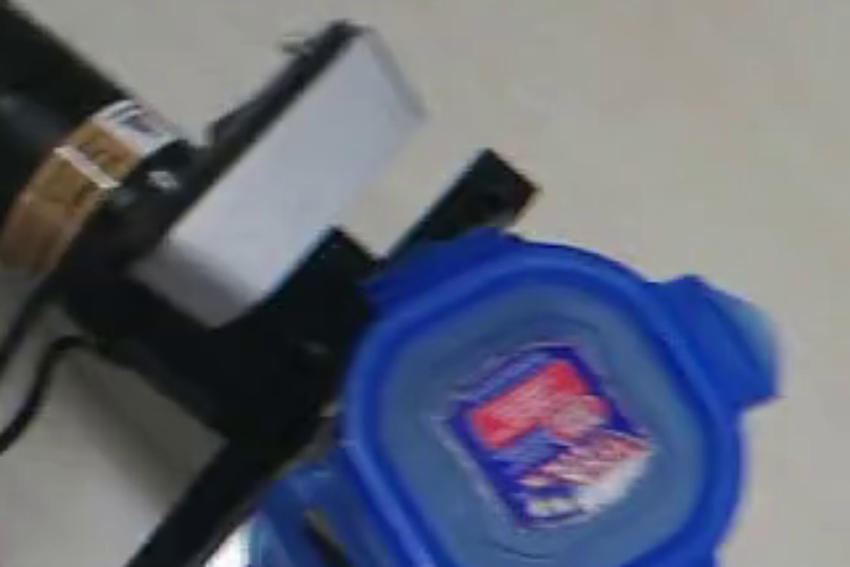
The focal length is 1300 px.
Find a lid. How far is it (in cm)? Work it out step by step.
Pixel: (542, 402)
Edges: (342, 407), (735, 501)
Span in pixels = √((735 - 342)² + (501 - 407)²) = 404 px
Physical span ≈ 8.7 cm
Distance = focal length · physical span / span in pixels = 1300 · 8.7 / 404 = 28.0 cm
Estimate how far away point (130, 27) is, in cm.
48.5
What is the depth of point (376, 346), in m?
0.285
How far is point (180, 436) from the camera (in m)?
0.449
